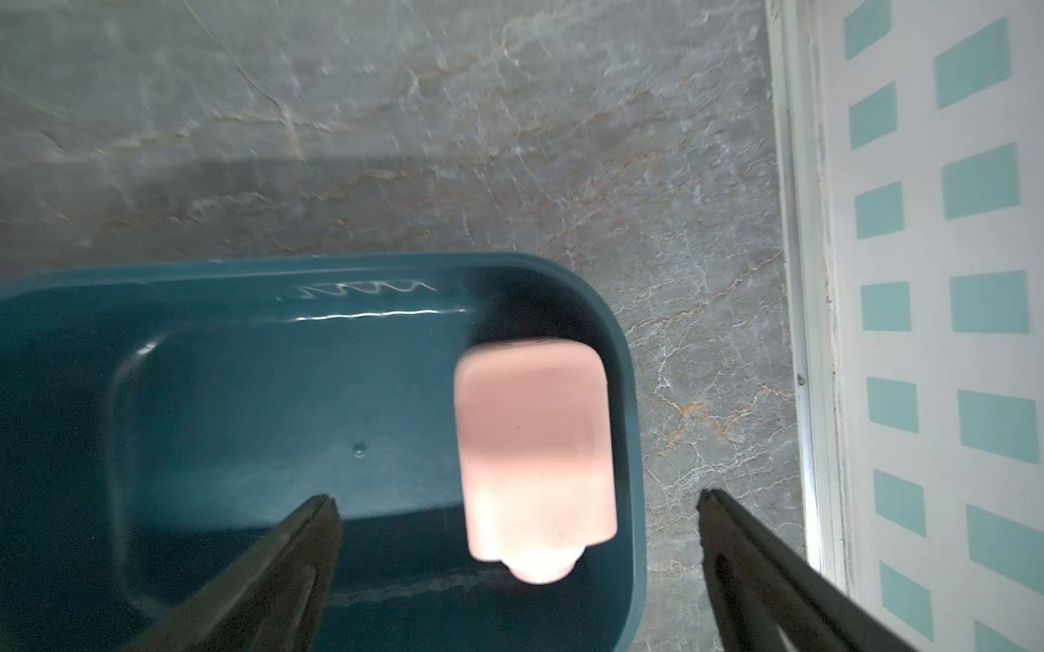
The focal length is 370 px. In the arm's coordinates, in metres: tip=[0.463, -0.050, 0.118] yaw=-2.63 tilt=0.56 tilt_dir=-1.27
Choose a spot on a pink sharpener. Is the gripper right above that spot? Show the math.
Pink sharpener: at (534, 457)
Where the gripper would land: (506, 486)
Error right in the picture: about 0.009 m
Error up in the picture: about 0.009 m
Picture right, in the arm's axes = (cos(yaw), sin(yaw)) = (cos(-2.63), sin(-2.63)) = (-0.872, -0.490)
Picture up, in the arm's axes = (-sin(yaw), cos(yaw)) = (0.490, -0.872)
Move = error right * picture right + error up * picture up = 0.009 * (-0.872, -0.490) + 0.009 * (0.490, -0.872) = (-0.003, -0.012) m
Target = tip + move = (0.463, -0.050) + (-0.003, -0.012) = (0.460, -0.062) m
Length of the move = sqrt((-0.003)^2 + (-0.012)^2) = 0.012 m
Lined up (within 0.02 m)? 0.012 < 0.02, so yes
